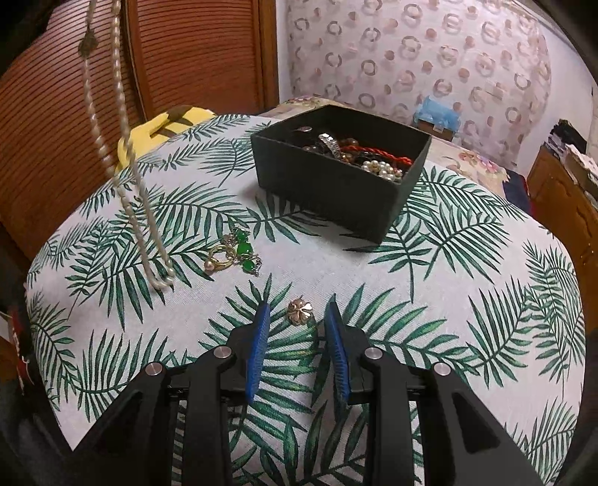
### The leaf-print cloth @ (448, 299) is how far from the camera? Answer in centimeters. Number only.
13.6

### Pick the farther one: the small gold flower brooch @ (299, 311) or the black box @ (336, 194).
black box

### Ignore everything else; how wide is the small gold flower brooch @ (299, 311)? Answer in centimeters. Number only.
1.5

